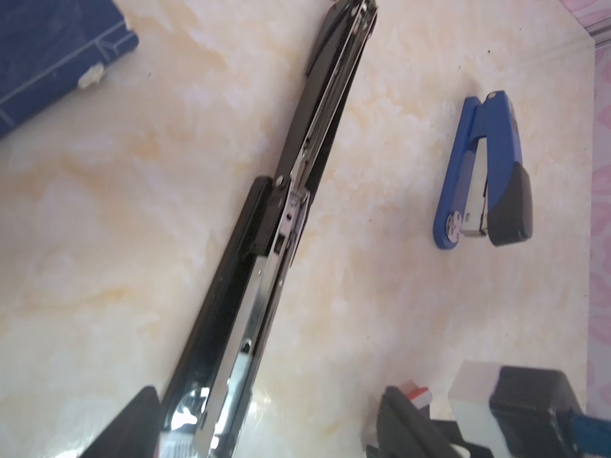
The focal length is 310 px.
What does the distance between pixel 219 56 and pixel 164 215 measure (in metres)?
0.093

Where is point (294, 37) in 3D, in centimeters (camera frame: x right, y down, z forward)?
(-0.9, -12.1, 20.9)

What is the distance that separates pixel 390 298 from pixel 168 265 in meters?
0.188

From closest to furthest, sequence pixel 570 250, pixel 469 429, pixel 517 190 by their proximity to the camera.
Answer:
pixel 469 429
pixel 517 190
pixel 570 250

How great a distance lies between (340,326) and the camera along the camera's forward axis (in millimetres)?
238

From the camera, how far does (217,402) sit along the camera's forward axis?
0.474 ft

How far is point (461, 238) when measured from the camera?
0.345 meters

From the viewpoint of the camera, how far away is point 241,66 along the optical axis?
18.5 centimetres

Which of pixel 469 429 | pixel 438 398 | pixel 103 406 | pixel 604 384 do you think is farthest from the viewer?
pixel 604 384

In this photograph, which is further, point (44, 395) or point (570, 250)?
point (570, 250)

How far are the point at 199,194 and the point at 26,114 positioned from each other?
0.082 metres

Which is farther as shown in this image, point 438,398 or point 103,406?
point 438,398

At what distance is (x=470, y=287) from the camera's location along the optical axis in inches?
14.05

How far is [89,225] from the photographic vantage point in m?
0.135

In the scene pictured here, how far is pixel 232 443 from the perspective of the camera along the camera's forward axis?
0.144 metres

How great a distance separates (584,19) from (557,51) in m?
0.191

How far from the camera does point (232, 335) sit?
0.156 meters

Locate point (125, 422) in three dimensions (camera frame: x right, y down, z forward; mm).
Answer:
(-45, 46, 72)

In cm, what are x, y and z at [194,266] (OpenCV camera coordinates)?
(-6.4, 2.0, 16.8)

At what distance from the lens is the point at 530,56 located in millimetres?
445

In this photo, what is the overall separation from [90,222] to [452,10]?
37.4 centimetres

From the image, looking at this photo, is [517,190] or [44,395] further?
[517,190]

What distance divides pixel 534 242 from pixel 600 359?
365 millimetres
